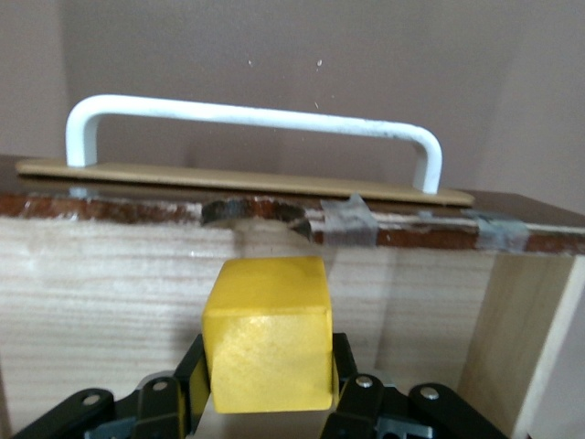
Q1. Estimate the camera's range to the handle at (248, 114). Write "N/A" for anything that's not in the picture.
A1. 5.7 inches

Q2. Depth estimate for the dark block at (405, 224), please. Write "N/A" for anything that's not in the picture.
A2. N/A

